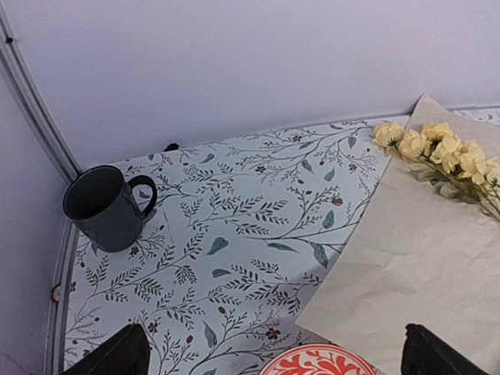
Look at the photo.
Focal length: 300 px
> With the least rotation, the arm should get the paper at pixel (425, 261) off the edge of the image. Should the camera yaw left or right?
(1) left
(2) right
1
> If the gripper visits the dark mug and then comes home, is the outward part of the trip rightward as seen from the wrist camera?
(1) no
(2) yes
1
